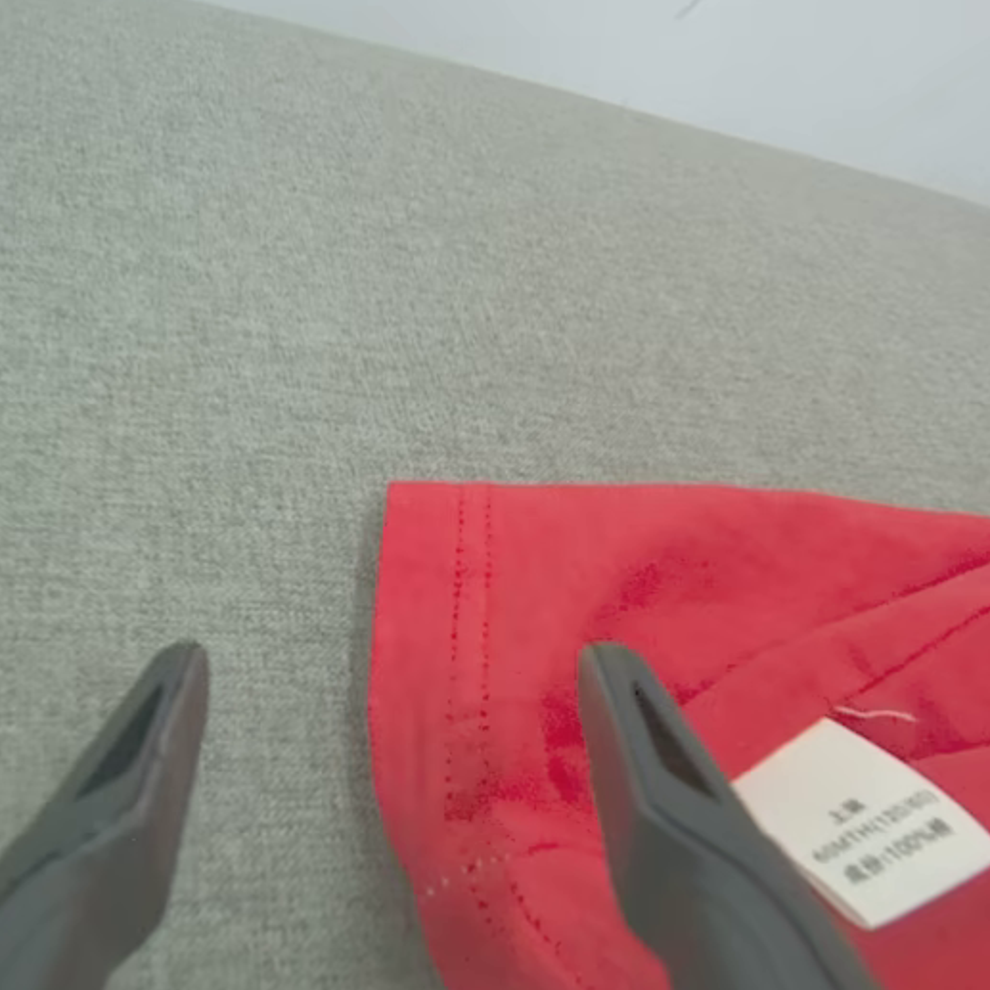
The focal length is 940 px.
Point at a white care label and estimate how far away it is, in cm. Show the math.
Pixel: (881, 839)
Edges: (786, 744), (939, 897)
Size in the image = sqrt((939 - 786)**2 + (897 - 744)**2) = 216 px
Physical size ~ 2.7 cm
Distance from the camera = focal length * physical size / size in the image = 940 * 2.7 / 216 = 11.8 cm
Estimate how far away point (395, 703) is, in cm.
13.3
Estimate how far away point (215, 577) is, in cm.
14.2
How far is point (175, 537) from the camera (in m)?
0.144
